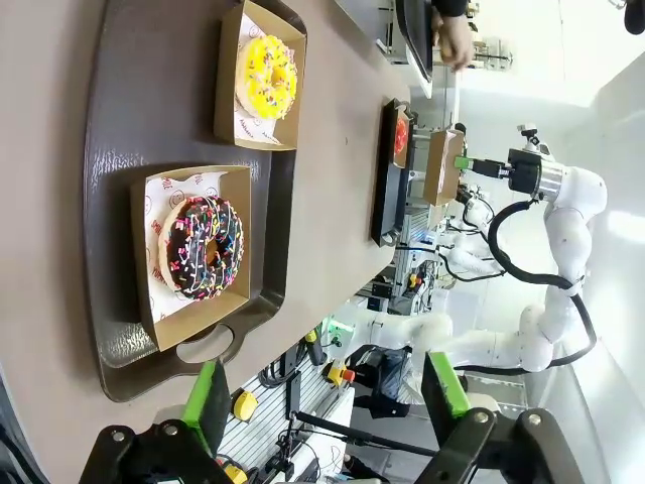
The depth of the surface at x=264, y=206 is 0.447 meters.
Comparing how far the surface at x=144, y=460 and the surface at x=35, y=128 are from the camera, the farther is the surface at x=35, y=128.
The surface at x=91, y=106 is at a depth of 0.211 meters.
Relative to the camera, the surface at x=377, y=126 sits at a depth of 0.832 meters.
